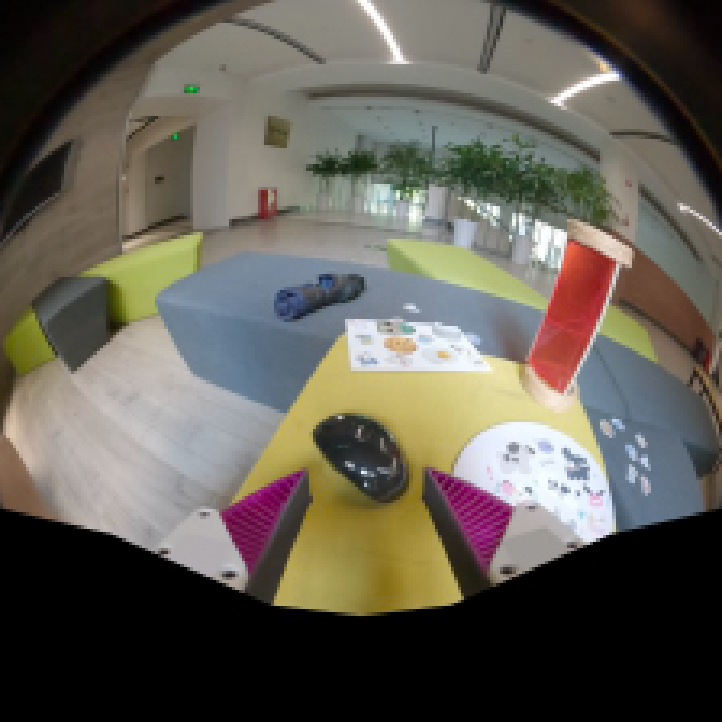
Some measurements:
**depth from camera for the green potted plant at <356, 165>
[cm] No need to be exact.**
508cm

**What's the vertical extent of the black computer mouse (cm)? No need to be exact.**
4cm

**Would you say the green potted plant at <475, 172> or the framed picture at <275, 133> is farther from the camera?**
the framed picture

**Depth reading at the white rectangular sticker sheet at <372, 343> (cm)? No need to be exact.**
42cm

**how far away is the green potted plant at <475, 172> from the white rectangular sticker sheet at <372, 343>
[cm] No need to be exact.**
373cm

